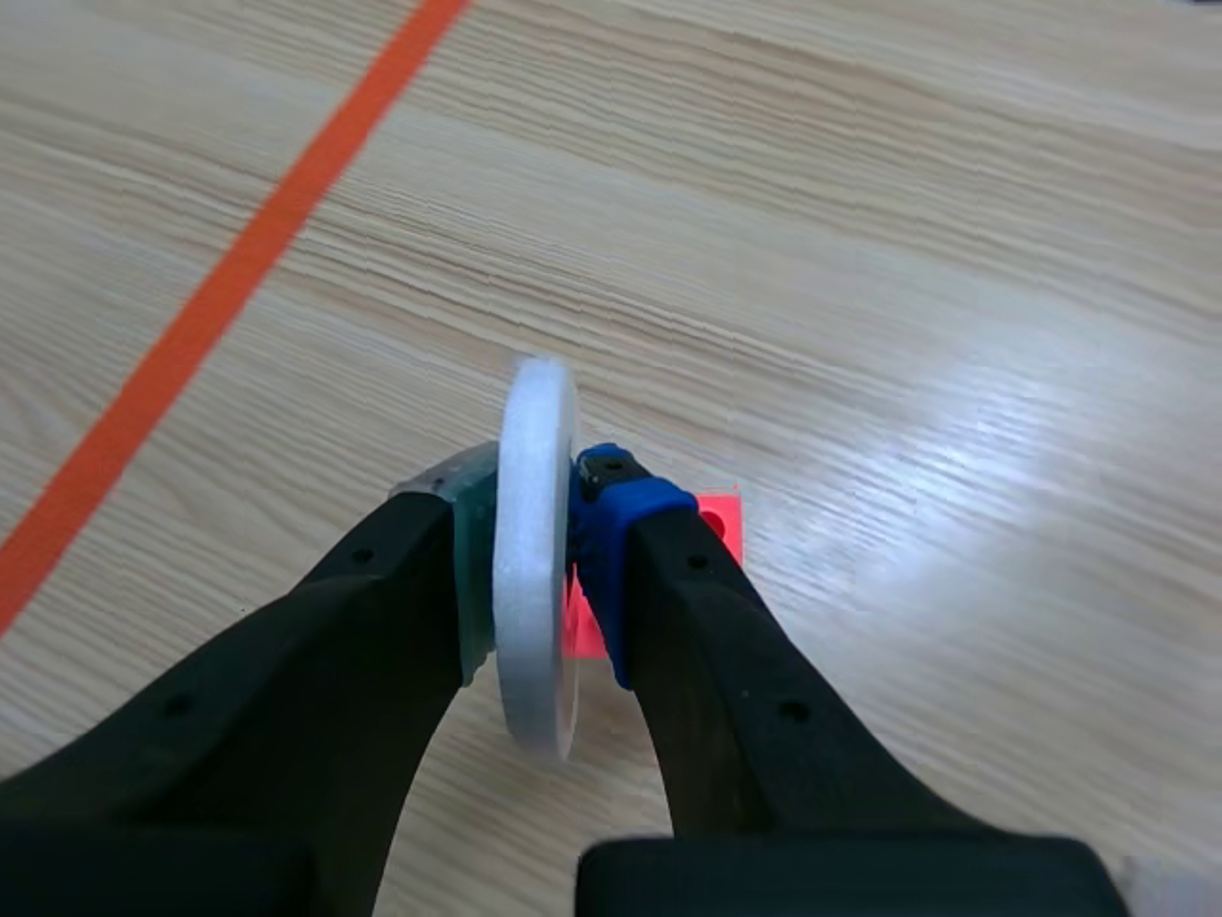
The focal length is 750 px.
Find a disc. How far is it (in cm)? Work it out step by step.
Pixel: (541, 409)
Endpoints: (534, 360), (534, 751)
Apparent size = 751 − 360 = 391 px
True size ≈ 5.3 cm
Depth = focal length × true size / apparent size = 750 × 5.3 / 391 = 10.2 cm
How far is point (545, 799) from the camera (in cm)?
18.9
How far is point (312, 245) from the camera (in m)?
0.26
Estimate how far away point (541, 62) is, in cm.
29.1
